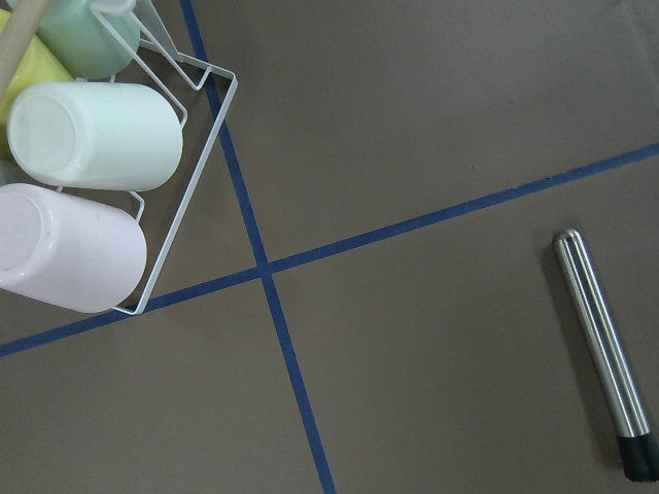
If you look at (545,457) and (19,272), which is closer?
(19,272)

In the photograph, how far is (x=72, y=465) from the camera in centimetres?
39.3

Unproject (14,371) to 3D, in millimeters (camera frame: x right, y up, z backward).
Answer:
(-265, -102, -402)

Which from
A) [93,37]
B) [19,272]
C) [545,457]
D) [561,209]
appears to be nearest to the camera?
[19,272]

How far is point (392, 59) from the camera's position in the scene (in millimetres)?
442

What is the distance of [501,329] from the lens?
16.22 inches

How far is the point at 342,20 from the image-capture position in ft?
1.464

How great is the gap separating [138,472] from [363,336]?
0.217 metres

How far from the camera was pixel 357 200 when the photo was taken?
425 millimetres

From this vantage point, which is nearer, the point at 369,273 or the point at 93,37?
the point at 93,37

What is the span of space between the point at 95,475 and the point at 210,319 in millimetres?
157

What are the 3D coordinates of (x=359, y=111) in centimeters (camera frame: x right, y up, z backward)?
(2.7, 12.6, -43.5)

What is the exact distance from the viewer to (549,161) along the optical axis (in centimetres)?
43.1

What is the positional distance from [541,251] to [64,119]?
375 mm

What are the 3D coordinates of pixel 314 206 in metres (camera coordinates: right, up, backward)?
(-0.014, 0.039, -0.424)

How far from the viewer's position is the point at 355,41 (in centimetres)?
44.4

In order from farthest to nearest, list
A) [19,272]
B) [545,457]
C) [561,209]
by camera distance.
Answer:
[561,209] > [545,457] > [19,272]

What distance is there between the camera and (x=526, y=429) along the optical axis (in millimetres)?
401

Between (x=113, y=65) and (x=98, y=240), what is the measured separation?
0.148m

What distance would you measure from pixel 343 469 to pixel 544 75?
39.3cm

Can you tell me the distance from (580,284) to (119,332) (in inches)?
15.45

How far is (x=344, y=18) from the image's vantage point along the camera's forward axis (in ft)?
1.465

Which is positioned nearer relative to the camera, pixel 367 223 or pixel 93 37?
pixel 93 37
